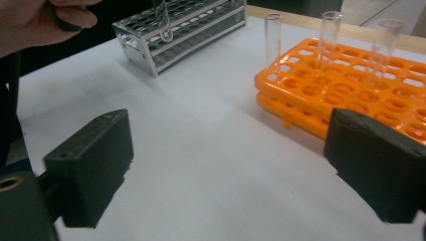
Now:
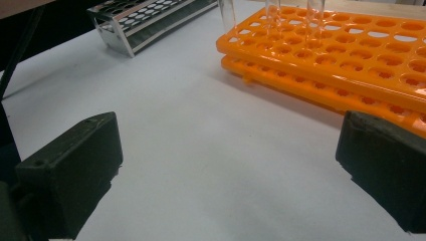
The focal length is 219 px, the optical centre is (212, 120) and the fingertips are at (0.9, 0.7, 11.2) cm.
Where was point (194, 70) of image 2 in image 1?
[224, 101]
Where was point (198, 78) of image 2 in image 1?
[229, 111]
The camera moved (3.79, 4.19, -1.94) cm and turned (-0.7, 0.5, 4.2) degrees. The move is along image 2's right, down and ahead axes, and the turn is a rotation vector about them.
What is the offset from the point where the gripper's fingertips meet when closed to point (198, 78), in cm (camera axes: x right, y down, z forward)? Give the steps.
Same point in image 1: (229, 111)
Lens distortion: small
With the camera's turn undone = (229, 111) rotated by (0.7, -0.5, -4.2) degrees = (226, 107)
Parallax in y = 107 - 78 = 29 px
Pixels from centre = 107 - 120 = -13 px
Depth = (focal length * move down - pixels from centre * move ahead) / parallax = (219 * 4.19 - (-13) * (-1.94)) / 29 = (917.61 - 25.22) / 29 = 892.39 / 29 = 30.8 cm
Right of the camera = (x - centre x) * depth / focal length = (198 - 212) * 30.8 / 219 = -2.0 cm
Down from the camera = (y - centre y) * depth / focal length = (78 - 120) * 30.8 / 219 = -5.9 cm
From the fingertips = (right, down, depth) - fingertips = (-2.0, -5.9, 30.8) - (0.9, 0.7, 11.2) = (-2.9, -6.6, 19.6) cm
Is that point where the fingertips would close? no
